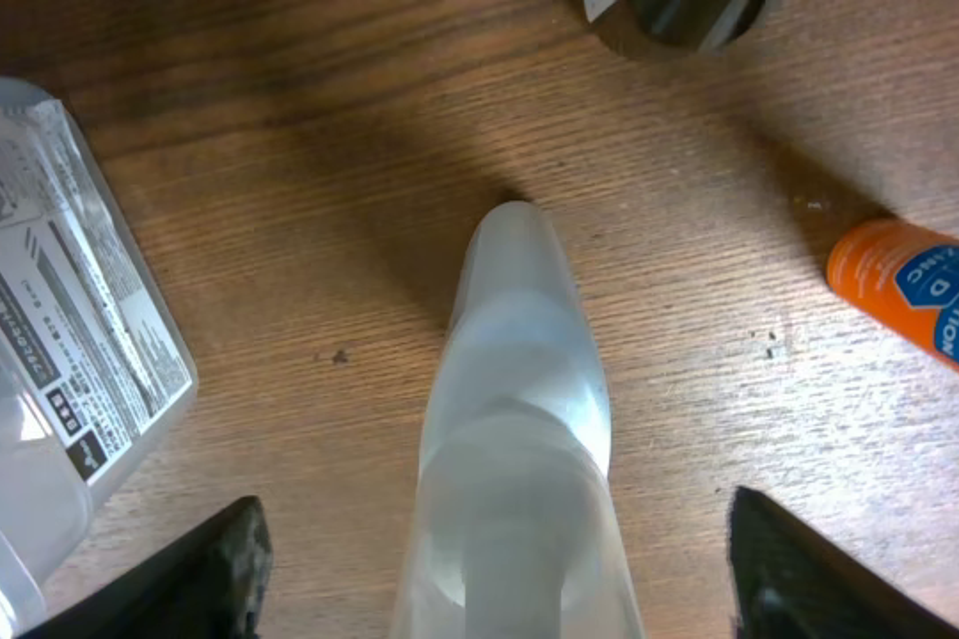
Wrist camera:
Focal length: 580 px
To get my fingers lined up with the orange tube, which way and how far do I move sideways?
Right 104 millimetres.

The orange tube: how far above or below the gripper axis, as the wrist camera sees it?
Up 24 millimetres.

